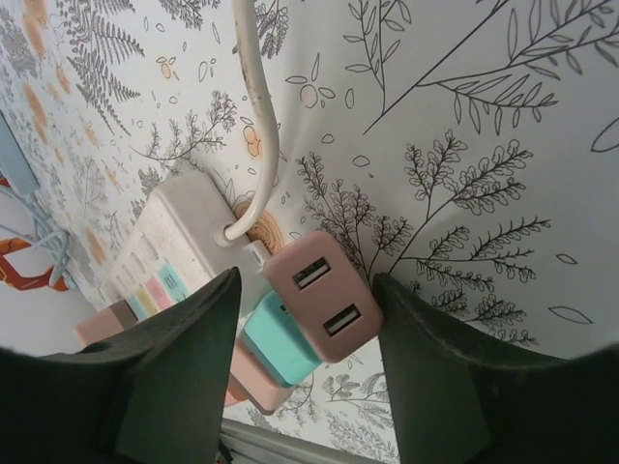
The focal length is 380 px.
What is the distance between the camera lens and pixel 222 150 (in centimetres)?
18.4

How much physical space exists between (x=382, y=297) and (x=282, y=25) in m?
0.098

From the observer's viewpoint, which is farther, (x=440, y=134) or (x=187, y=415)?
(x=440, y=134)

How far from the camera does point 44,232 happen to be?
2.210ft

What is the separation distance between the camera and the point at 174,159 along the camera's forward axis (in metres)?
0.223

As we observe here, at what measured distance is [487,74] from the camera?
0.092 metres

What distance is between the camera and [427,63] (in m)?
0.100

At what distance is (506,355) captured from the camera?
0.071 metres

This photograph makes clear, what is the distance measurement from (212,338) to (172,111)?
14.0 cm

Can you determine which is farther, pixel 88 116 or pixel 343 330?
pixel 88 116

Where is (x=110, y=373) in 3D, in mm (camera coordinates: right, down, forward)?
(-29, 20, 54)

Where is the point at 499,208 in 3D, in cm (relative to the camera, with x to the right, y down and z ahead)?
(5.2, -0.6, 10.5)

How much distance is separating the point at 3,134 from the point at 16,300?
41.7cm

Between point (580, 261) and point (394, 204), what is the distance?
0.055 metres

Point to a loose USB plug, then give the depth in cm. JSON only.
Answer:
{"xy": [319, 295], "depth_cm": 13.0}

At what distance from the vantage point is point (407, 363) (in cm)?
9.7

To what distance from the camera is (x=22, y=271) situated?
2.564 feet

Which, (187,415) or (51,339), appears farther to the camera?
(51,339)
